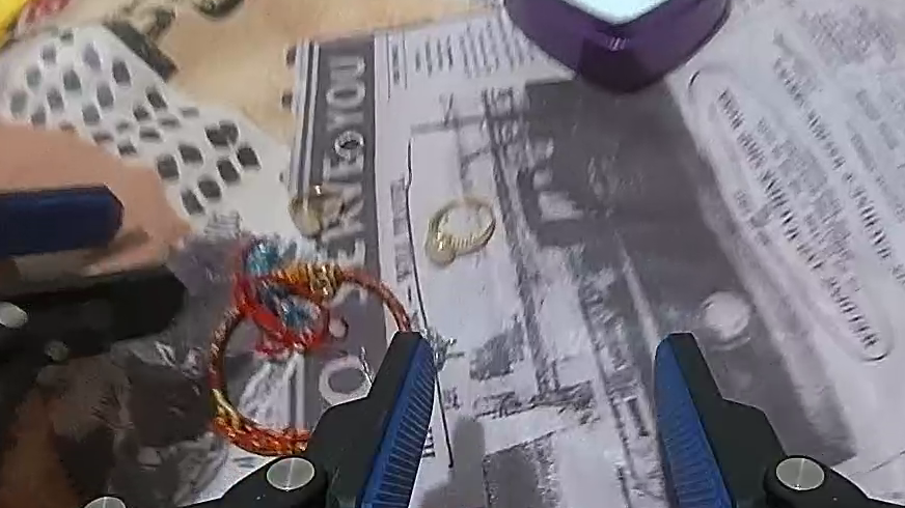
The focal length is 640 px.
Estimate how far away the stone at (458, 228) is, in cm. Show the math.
Actual size ~ 2.3 cm
Edges: (424, 244), (494, 212)
Apparent size = sqrt((494 - 424)**2 + (244 - 212)**2) = 77 px
Depth = focal length * actual size / apparent size = 640 * 2.3 / 77 = 19.1 cm
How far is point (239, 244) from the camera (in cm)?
18.7
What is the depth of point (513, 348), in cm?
16.6
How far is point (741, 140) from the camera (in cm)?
21.7
